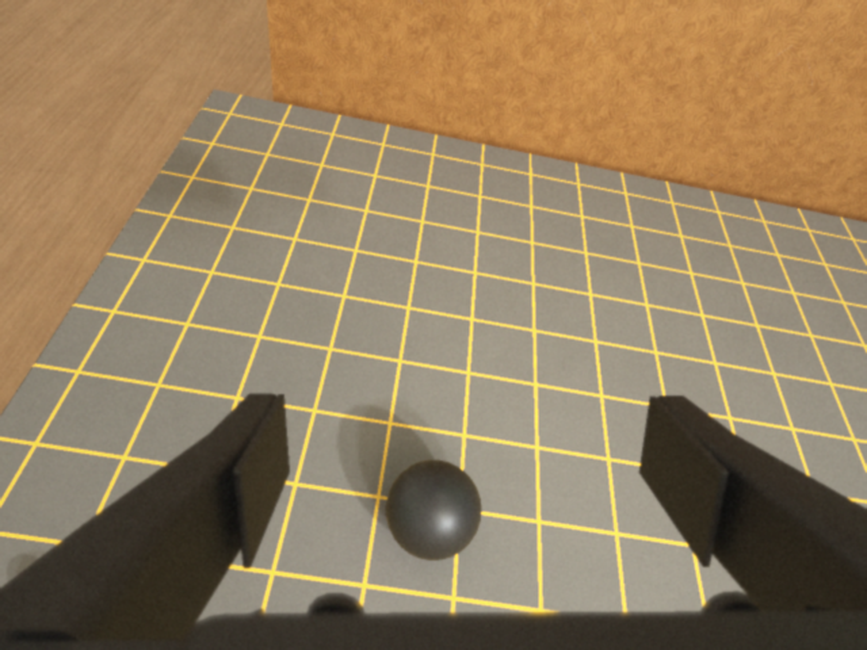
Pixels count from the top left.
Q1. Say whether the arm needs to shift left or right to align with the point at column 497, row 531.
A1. right

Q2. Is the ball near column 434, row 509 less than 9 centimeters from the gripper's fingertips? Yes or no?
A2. No

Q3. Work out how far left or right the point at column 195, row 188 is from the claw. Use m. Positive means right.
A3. -0.162

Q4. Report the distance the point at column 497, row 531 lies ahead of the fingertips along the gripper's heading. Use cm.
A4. 12.2

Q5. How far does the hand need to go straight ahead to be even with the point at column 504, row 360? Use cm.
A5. 20.5

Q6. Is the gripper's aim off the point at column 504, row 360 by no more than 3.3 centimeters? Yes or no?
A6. No

